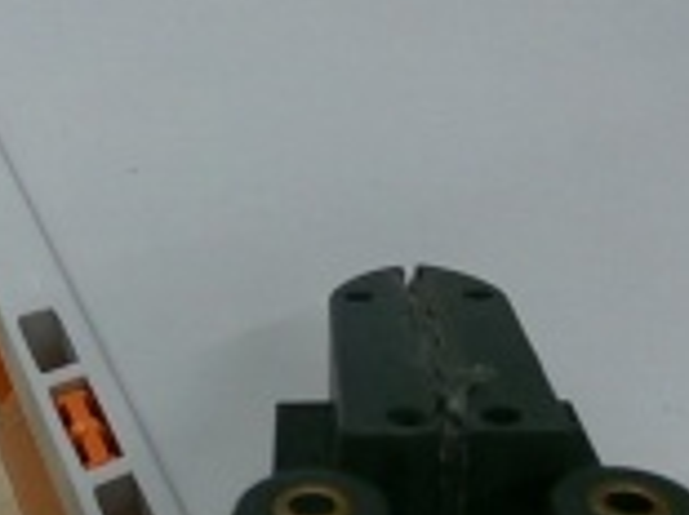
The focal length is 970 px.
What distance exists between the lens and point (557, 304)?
0.393 feet

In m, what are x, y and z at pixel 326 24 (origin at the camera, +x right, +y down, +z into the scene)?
(-0.003, -0.042, 0.175)

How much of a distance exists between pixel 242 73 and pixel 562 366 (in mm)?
80

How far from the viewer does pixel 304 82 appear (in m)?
0.161

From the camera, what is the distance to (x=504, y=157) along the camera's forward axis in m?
0.150

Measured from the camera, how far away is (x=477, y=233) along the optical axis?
0.427ft

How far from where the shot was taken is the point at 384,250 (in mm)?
120

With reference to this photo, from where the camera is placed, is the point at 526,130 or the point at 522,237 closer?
the point at 522,237

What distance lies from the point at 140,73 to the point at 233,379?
0.067m

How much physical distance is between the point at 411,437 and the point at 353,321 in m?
0.020

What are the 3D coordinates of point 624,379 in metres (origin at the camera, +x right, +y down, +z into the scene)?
(0.034, 0.015, 0.117)

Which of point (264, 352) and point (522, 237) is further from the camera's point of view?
point (522, 237)

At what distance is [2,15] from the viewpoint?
6.64 inches

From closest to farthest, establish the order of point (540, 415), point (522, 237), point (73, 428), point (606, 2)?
point (540, 415)
point (73, 428)
point (522, 237)
point (606, 2)

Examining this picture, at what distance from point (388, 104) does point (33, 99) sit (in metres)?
0.056

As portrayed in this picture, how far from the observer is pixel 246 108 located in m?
0.155

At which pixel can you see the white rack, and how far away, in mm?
(633, 86), 165 mm

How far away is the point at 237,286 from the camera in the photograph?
12.5 cm
